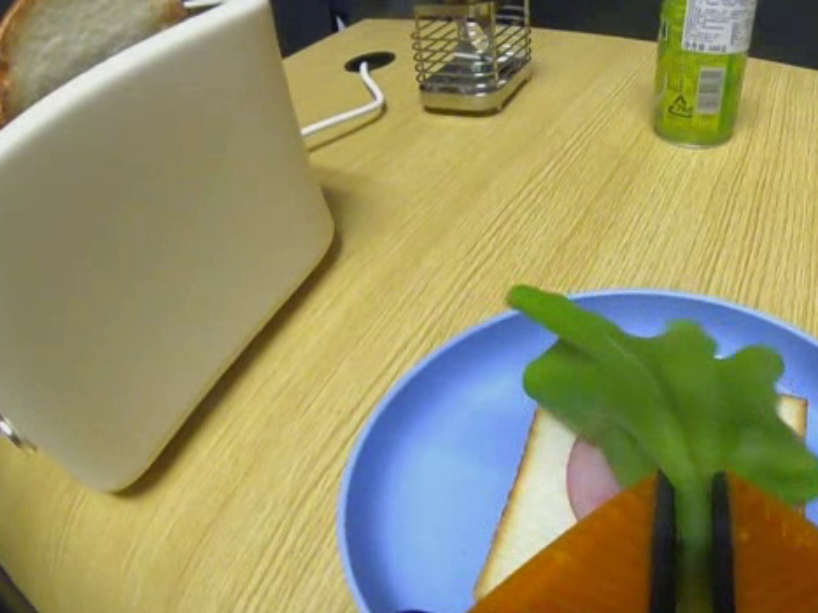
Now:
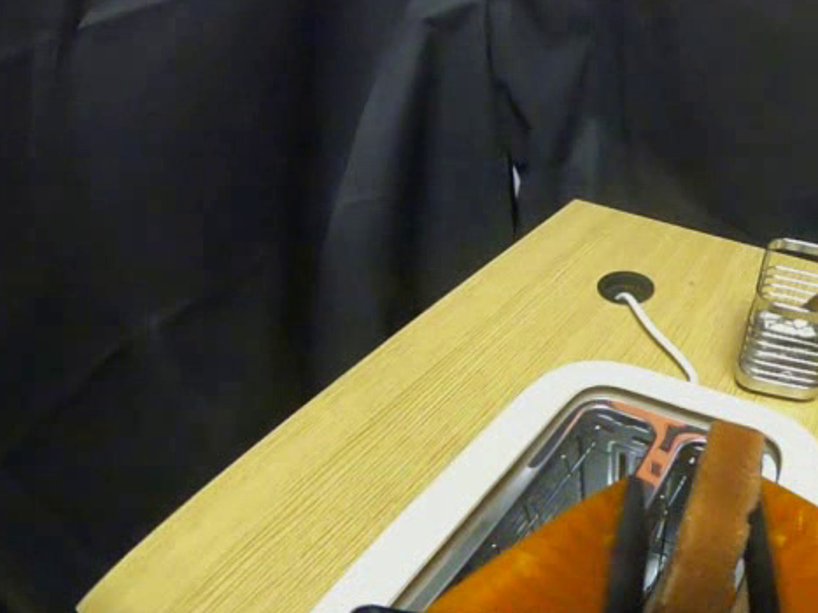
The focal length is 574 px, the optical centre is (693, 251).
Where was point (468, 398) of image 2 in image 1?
hidden
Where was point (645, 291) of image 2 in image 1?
[383, 61]
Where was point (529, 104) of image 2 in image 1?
out of view
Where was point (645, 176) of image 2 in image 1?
hidden
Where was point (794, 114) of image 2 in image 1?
out of view
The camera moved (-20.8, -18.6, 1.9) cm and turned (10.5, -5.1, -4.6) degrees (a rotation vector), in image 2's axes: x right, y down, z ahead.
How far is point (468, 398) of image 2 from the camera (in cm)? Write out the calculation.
Match in image 1: hidden, so can't triangulate
Depth ≈ 39.2 cm
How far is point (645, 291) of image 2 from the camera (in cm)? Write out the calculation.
Match in image 1: (383, 61)
Lens distortion: too large to triangulate
Depth ≈ 53.8 cm
